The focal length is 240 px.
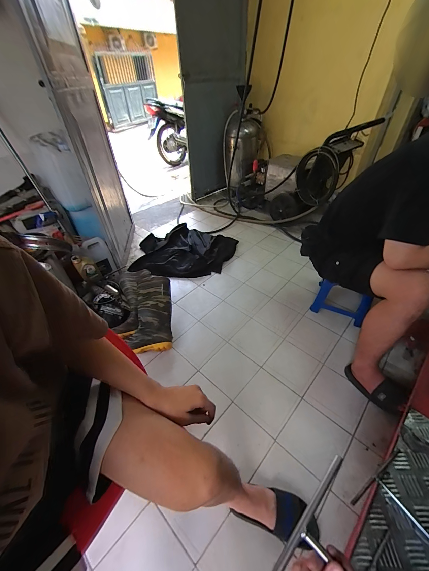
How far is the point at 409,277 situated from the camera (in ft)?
2.29

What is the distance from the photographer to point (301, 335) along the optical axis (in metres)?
1.15

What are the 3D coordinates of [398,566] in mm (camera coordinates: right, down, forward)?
(328, 501, 419)

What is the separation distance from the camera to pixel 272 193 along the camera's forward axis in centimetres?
196.2

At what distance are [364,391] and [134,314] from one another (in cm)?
103.9

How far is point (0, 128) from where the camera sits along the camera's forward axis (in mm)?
1277

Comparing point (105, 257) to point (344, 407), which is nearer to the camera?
point (344, 407)

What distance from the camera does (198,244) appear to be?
1.71 m

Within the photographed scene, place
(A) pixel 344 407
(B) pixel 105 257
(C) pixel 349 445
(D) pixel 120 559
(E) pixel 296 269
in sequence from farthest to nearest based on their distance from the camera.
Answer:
(E) pixel 296 269, (B) pixel 105 257, (A) pixel 344 407, (C) pixel 349 445, (D) pixel 120 559

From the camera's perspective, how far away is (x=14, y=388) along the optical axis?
250mm

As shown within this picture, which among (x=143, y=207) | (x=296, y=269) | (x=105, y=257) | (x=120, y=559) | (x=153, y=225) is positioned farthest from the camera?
(x=143, y=207)

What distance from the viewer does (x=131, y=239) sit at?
71.08 inches

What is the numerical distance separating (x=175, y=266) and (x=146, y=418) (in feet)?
3.88

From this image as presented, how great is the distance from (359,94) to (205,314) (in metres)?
1.85

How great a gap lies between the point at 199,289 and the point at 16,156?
128.4cm

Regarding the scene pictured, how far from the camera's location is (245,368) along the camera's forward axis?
3.419 feet

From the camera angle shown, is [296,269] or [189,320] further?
[296,269]

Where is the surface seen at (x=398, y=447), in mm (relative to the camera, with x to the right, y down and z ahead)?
(429, 376, 549)

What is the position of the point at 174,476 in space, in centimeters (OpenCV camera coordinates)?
(-6.2, 29.6, 36.5)

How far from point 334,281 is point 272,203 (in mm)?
1204

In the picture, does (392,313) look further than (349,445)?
No

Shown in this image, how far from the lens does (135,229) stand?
6.426 feet

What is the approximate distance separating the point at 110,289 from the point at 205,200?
1546mm
